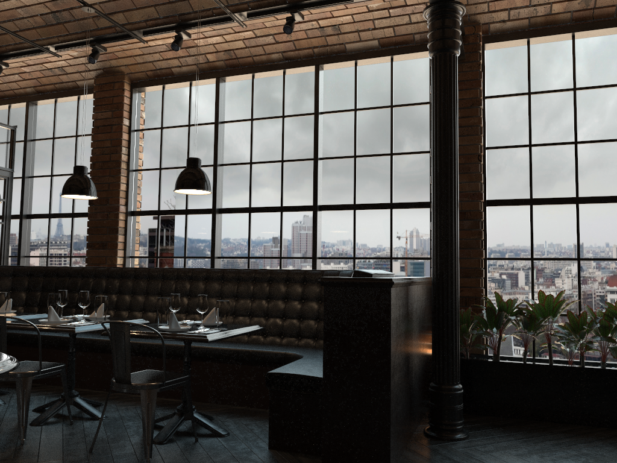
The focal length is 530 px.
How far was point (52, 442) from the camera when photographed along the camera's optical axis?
12.0 ft

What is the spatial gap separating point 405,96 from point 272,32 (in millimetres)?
1549

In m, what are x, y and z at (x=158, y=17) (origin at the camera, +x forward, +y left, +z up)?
(5.02, 1.41, 2.01)

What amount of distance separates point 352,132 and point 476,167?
1373 millimetres

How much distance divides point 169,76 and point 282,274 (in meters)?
3.00

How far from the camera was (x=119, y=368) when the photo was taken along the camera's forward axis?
11.2ft

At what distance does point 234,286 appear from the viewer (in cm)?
538

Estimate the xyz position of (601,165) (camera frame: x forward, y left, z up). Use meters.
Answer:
(4.85, -2.66, 0.60)

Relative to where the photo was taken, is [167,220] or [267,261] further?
[167,220]

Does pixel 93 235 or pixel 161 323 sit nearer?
pixel 161 323

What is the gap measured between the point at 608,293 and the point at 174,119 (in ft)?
16.5

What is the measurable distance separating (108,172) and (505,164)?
4557 mm

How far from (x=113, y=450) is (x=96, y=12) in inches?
143

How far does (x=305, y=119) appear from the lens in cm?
589

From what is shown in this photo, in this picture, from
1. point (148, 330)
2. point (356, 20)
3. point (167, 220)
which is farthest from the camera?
point (167, 220)

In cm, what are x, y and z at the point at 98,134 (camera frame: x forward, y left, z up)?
(664, 261, 121)

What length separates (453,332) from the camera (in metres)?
3.92

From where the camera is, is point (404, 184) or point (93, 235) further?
point (93, 235)

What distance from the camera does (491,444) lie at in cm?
373

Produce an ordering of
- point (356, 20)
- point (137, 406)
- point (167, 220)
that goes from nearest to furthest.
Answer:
point (137, 406), point (356, 20), point (167, 220)

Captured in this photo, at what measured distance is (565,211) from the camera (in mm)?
4922

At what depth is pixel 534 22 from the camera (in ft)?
16.5

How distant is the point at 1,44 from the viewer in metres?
5.67
